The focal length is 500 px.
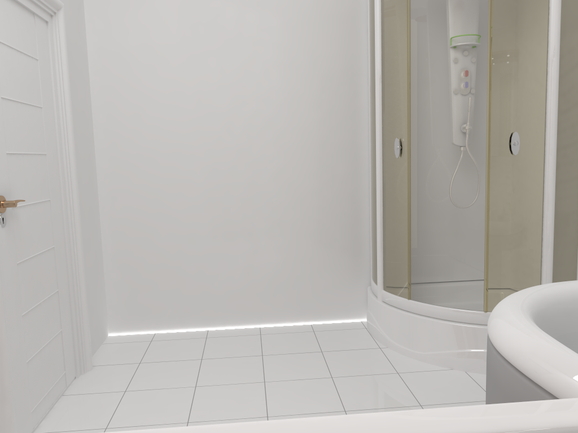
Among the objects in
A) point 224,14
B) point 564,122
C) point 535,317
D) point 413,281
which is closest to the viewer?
point 535,317

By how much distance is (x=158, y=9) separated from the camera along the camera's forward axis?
9.77ft

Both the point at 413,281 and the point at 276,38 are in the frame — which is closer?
the point at 276,38

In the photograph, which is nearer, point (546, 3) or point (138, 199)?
point (546, 3)

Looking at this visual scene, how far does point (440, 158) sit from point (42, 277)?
2.37m

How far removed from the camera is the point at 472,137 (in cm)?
302

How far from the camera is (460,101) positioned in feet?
9.77

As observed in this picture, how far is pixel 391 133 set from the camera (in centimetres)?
271

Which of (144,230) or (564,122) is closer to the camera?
(564,122)

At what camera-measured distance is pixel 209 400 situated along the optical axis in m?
2.28

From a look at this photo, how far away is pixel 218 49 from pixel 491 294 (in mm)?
2071

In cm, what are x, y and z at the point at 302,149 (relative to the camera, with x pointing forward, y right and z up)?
(314, 9, 42)

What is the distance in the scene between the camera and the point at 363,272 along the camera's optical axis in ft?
10.7

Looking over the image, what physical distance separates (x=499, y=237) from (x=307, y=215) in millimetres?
1203

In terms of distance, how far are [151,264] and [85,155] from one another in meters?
0.77

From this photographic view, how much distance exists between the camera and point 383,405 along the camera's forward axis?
219 cm

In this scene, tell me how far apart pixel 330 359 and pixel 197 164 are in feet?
4.62

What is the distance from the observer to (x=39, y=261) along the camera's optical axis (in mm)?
2167

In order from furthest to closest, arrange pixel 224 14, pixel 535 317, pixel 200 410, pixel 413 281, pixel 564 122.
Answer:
pixel 413 281 → pixel 224 14 → pixel 564 122 → pixel 200 410 → pixel 535 317

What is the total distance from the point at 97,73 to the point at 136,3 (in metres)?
0.47

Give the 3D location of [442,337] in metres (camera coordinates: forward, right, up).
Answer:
(2.55, 0.78, -0.62)

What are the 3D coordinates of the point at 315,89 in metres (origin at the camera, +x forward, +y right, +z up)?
(3.11, 0.16, 0.79)

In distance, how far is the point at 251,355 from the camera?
2.78 m
